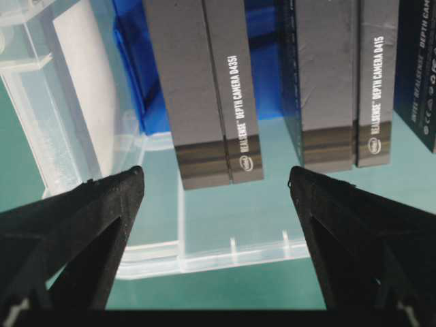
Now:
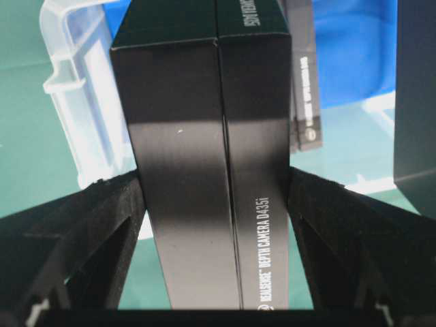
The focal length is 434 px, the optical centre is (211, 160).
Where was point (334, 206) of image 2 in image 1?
on the gripper
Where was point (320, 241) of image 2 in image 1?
on the gripper
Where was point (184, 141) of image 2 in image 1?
out of view
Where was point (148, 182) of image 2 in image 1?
moved
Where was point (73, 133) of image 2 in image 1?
[33, 135]
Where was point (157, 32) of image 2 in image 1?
out of view
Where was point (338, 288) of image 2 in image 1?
on the gripper
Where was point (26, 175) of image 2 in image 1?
[7, 163]
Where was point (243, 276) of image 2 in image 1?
out of view
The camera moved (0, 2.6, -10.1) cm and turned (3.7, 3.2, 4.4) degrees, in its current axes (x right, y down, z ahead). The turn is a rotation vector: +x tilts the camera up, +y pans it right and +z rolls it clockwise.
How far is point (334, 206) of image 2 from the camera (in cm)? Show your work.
Same point in image 1: it moves with the camera, so can't triangulate
Depth by eye ≈ 11.4 cm
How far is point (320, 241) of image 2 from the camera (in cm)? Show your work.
Same point in image 1: it moves with the camera, so can't triangulate
Depth by eye ≈ 13.7 cm
